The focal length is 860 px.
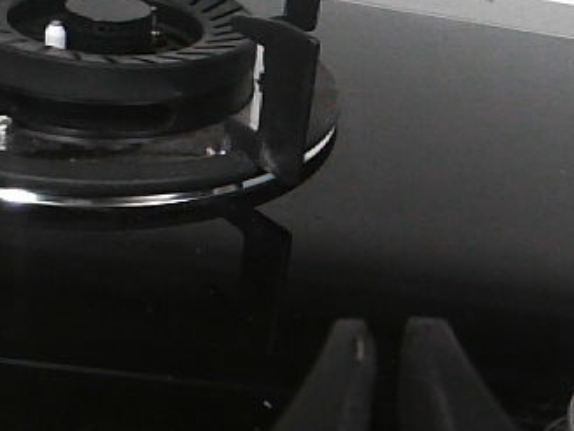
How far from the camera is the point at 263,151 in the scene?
0.913ft

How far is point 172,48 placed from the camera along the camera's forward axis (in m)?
0.338

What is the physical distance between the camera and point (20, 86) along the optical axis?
287 millimetres

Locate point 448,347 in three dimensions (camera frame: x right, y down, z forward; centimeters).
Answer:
(1.9, 1.6, 10.3)

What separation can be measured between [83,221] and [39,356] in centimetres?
5.8

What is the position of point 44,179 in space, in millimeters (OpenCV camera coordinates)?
(-70, -11, 264)

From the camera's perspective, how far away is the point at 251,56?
321mm

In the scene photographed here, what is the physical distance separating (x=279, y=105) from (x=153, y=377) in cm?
9.3

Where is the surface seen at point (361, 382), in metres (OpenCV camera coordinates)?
(0.008, 0.018, 0.095)

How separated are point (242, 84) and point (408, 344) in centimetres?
22.5

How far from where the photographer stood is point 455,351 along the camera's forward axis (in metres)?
0.102

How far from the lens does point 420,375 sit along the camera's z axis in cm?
9.6

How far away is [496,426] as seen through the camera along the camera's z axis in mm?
86

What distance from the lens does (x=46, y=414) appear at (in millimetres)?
201

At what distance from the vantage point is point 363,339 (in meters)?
0.108
